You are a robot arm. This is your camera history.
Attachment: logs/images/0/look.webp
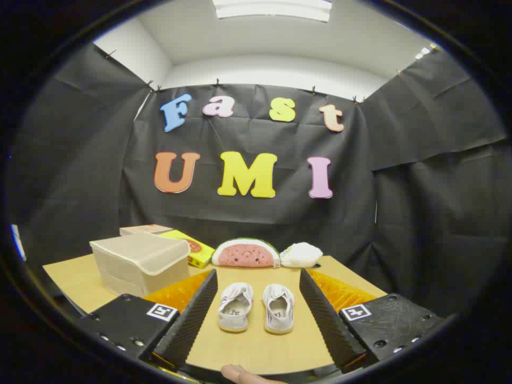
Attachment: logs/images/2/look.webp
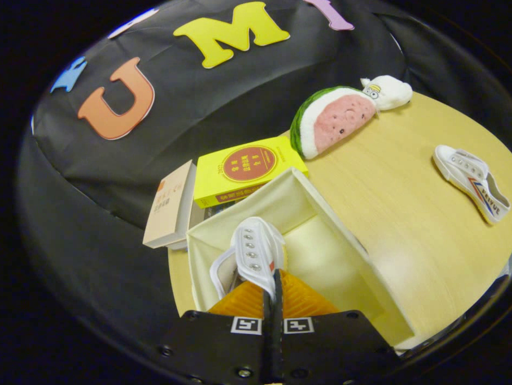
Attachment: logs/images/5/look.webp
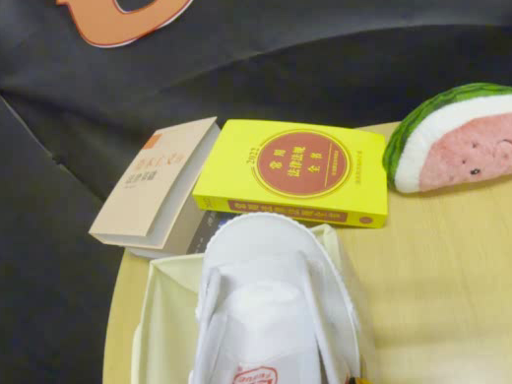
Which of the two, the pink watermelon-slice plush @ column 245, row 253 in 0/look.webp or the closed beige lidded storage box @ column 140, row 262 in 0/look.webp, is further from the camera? The pink watermelon-slice plush
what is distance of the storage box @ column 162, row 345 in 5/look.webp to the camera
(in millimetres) 263 mm
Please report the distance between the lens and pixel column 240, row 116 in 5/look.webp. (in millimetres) 707 mm
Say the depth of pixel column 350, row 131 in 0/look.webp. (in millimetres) 1031 mm
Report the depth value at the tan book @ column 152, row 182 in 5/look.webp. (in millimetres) 503 mm
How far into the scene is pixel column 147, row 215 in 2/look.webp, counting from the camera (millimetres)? 727 mm
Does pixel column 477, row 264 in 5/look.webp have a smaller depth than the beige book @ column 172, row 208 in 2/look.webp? Yep
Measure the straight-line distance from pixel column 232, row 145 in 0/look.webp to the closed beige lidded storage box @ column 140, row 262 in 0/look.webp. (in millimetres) 961 mm
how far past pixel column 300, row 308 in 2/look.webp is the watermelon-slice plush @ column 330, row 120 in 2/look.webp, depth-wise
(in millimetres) 272 mm
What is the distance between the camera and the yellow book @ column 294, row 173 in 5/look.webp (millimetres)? 438 mm
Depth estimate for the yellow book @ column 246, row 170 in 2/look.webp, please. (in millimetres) 398 mm
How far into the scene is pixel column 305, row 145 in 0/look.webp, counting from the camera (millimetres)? 1066 mm
